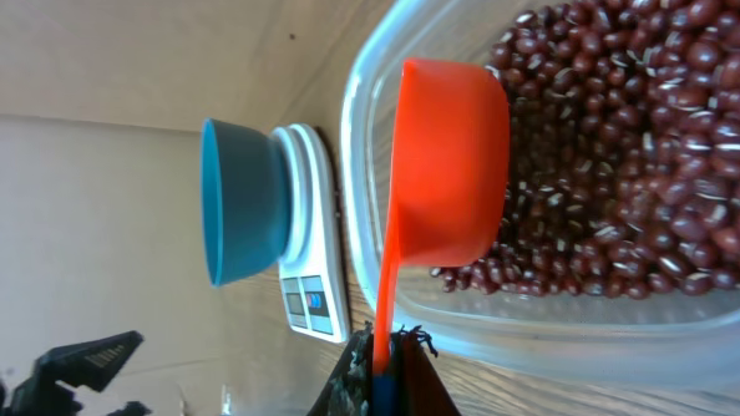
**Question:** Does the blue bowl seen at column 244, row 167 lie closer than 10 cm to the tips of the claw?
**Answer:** no

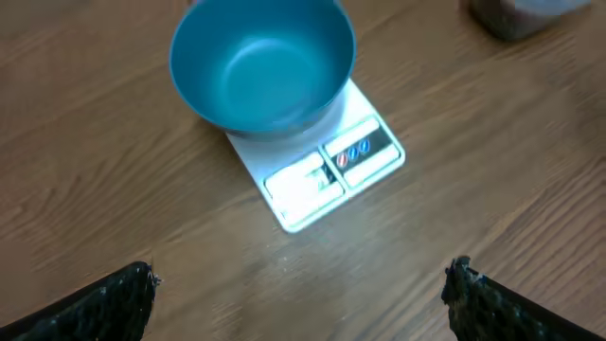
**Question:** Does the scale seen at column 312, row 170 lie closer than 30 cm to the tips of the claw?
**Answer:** yes

